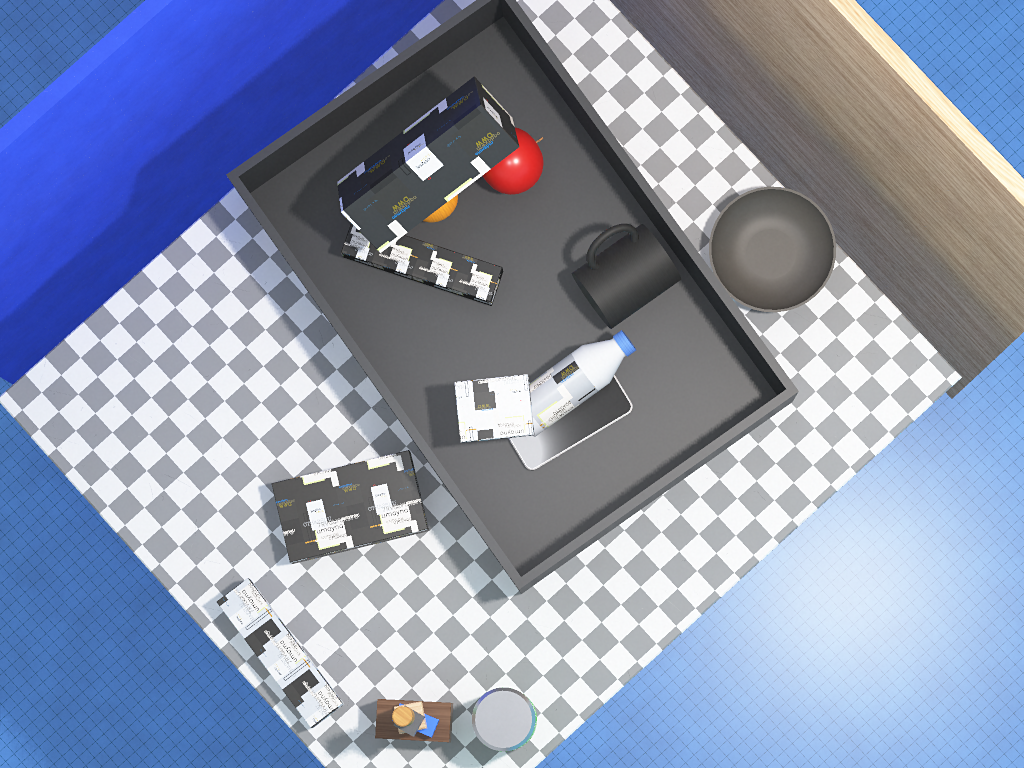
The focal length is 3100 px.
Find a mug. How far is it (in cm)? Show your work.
Pixel: (625, 273)
Edges: (585, 295), (659, 243)
Size in pixels = √((659 - 585)² + (295 - 243)²) = 90 px
Actual size ≈ 10.7 cm
Depth = focal length · actual size / size in pixels = 3100 · 10.7 / 90 = 368.6 cm
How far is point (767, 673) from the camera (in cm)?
436.9
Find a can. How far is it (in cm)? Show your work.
Pixel: (504, 719)
Edges: (472, 719), (536, 719)
Size in pixels = 536 - 472 = 64 px
Actual size ≈ 7.4 cm
Depth = focal length · actual size / size in pixels = 3100 · 7.4 / 64 = 358.4 cm
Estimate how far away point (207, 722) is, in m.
4.382
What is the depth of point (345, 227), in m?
3.773
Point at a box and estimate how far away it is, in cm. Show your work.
Pixel: (280, 653)
Edges: (232, 589), (328, 716)
Size in pixels = √((328 - 232)² + (716 - 589)²) = 159 px
Actual size ≈ 18.9 cm
Depth = focal length · actual size / size in pixels = 3100 · 18.9 / 159 = 368.5 cm
